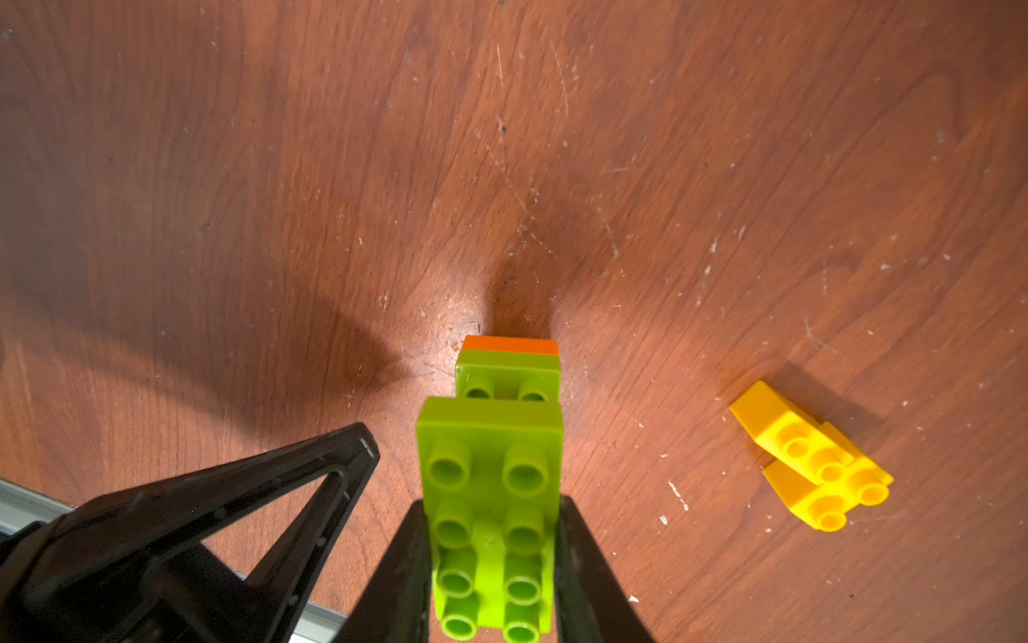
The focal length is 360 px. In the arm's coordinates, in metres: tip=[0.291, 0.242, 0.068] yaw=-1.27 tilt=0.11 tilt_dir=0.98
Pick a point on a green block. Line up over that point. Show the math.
Green block: pixel (490, 445)
Spot straight below the gripper: (499, 520)
Offset right in the image: about -0.001 m
Offset up in the image: about 0.030 m
Image right, in the arm's axes = (cos(yaw), sin(yaw)) = (cos(-1.27), sin(-1.27)) = (0.296, -0.955)
Image up, in the arm's axes = (-sin(yaw), cos(yaw)) = (0.955, 0.296)
Move = offset right * image right + offset up * image up = -0.001 * (0.296, -0.955) + 0.030 * (0.955, 0.296) = (0.028, 0.010) m
Goal = tip + move = (0.291, 0.242) + (0.028, 0.010) = (0.319, 0.252) m
Distance to move = sqrt(0.028^2 + 0.010^2) = 0.030 m
Lined up to begin with (within 0.02 m)? 0.030 >= 0.02, so no
